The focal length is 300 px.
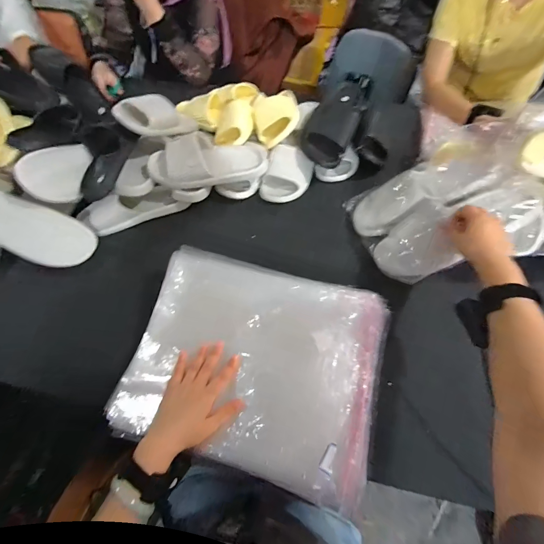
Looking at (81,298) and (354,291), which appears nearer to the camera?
(354,291)

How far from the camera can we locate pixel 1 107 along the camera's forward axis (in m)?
0.688

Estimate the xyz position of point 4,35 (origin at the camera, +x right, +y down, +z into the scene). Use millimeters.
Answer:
(-958, -848, 1067)

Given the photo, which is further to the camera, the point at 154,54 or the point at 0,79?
the point at 154,54

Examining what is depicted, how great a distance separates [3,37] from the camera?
107.0 cm

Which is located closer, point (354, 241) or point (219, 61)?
point (354, 241)

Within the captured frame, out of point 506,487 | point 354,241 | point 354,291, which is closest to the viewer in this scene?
point 506,487

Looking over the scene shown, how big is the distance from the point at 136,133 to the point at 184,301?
1.413 feet

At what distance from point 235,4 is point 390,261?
130.0cm

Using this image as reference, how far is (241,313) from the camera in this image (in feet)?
1.770

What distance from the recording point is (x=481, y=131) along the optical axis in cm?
65.4

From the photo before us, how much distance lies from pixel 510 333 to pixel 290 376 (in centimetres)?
30.1

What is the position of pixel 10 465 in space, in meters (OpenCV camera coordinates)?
(-0.652, 0.484, 0.745)

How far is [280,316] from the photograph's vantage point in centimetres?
52.9

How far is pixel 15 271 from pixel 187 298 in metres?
0.415

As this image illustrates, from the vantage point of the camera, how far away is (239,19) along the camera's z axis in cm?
122.6

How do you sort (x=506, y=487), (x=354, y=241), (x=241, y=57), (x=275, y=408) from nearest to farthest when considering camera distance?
(x=506, y=487) → (x=275, y=408) → (x=354, y=241) → (x=241, y=57)

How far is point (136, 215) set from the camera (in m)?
0.684

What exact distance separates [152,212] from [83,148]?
221mm

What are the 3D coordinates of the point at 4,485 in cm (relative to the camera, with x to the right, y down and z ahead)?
(-65.5, 52.3, 73.0)

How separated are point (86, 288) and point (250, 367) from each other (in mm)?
523

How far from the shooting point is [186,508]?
0.530 m

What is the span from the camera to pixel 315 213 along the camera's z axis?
2.317 feet
